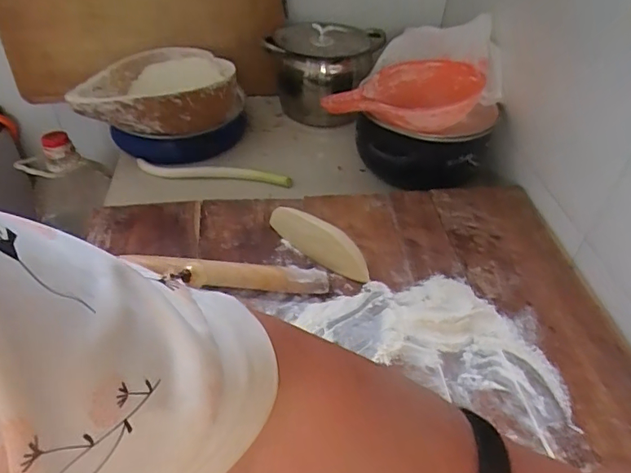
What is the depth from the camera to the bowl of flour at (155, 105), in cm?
80.6
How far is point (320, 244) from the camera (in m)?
0.55
